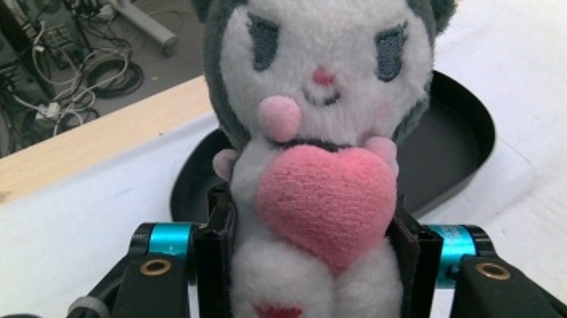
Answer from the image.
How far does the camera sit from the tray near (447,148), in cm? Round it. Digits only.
33

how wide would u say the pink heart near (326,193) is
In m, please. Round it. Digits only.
0.02

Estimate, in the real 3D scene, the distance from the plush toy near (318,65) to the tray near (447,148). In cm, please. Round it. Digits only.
31

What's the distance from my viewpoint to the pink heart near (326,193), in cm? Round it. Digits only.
6

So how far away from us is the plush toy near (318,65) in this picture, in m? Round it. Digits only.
0.06

